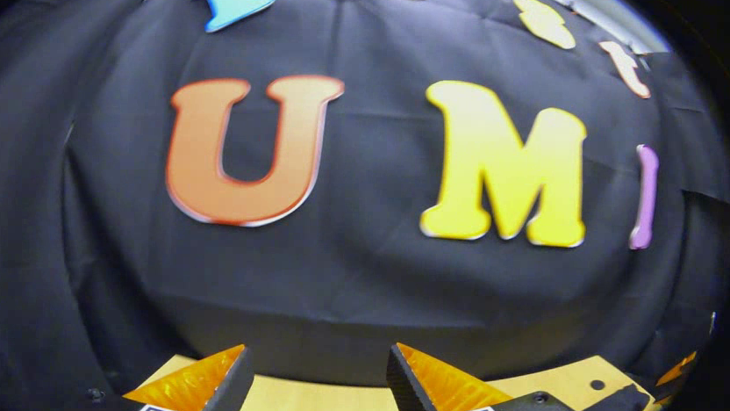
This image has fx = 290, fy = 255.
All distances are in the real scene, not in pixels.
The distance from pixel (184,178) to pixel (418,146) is 40.0 centimetres.
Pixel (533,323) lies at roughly 45.4 centimetres from the camera.
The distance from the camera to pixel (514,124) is 45.6 centimetres.
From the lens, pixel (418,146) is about 44.1 centimetres away.
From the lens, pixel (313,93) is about 44.4 centimetres away.
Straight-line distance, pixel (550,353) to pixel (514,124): 58.1 centimetres.
